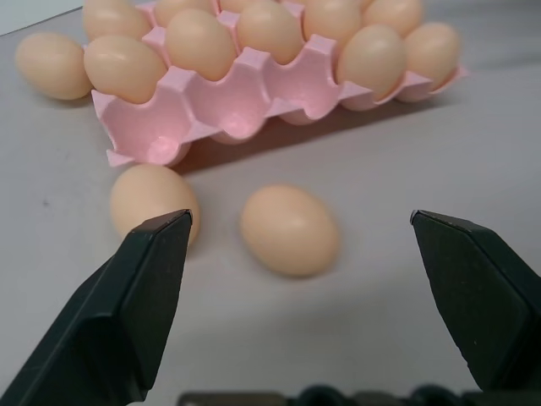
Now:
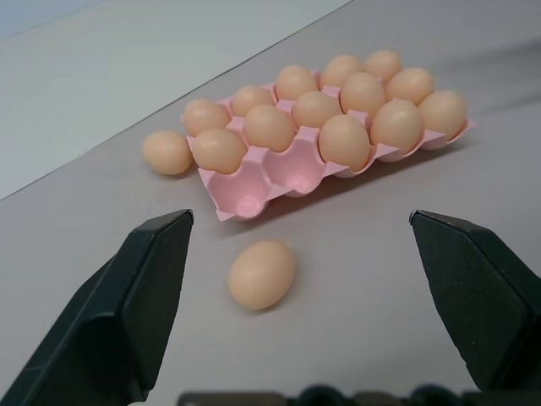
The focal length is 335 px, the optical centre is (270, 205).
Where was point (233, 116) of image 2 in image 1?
[156, 25]
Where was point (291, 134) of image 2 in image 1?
[231, 57]
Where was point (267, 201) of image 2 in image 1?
[184, 144]
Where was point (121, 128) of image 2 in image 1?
[2, 29]
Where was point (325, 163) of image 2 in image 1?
[272, 100]
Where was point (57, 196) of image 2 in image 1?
out of view
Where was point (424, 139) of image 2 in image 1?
[405, 83]
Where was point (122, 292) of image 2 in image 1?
on the gripper
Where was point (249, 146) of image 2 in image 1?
[170, 67]
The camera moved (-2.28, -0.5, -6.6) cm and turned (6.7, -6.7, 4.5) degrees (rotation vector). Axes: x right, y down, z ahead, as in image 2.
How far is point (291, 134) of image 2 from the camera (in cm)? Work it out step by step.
In image 1: (231, 57)
Lens distortion: small
Corrected for the turn = (231, 57) rotated by (-6.7, 6.7, -4.5) degrees = (262, 105)
Parallax in x = 262 − 291 = -29 px
Pixels from centre = 262 − 270 = -8 px
Depth = (focal length × move right − pixels from centre × move ahead) ÷ parallax = (335 × (-2.28) − (-8) × (-6.6)) ÷ (-29) = (-763.8 − 52.8) ÷ (-29) = -816.6 ÷ (-29) = 28.2 cm
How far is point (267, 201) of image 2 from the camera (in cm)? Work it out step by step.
In image 1: (184, 144)
Lens distortion: small
Corrected for the turn = (184, 144) rotated by (-6.7, 6.7, -4.5) degrees = (223, 190)
Parallax in x = 223 − 267 = -44 px
Pixels from centre = 223 − 270 = -47 px
Depth = (focal length × move right − pixels from centre × move ahead) ÷ parallax = (335 × (-2.28) − (-47) × (-6.6)) ÷ (-44) = (-763.8 − 310.2) ÷ (-44) = -1074 ÷ (-44) = 24.4 cm
